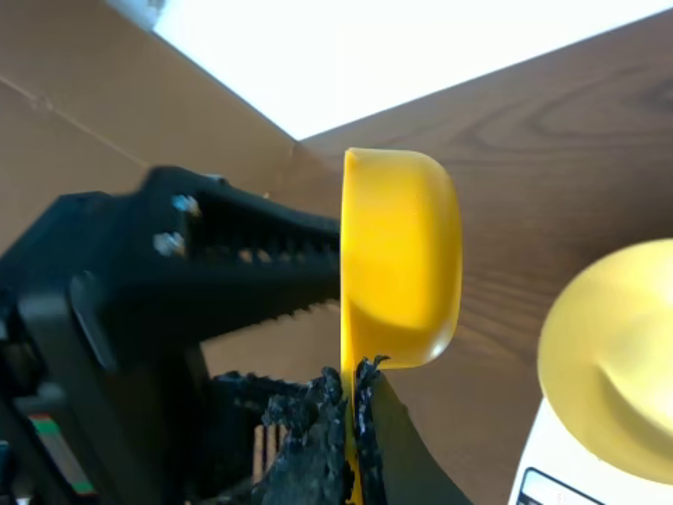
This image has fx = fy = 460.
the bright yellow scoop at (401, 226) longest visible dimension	5.1 cm
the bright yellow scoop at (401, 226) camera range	10.0 cm
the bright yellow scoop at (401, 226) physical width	2.8 cm
